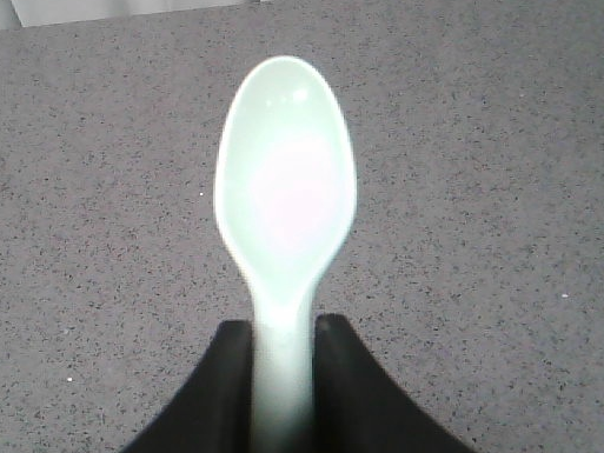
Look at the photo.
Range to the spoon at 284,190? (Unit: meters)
Roughly 0.132 meters
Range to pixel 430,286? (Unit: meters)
Roughly 0.453 meters
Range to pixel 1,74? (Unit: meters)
Roughly 0.608 meters
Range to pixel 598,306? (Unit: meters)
Roughly 0.444 meters
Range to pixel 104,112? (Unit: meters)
Roughly 0.572 meters
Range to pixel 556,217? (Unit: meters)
Roughly 0.489 meters
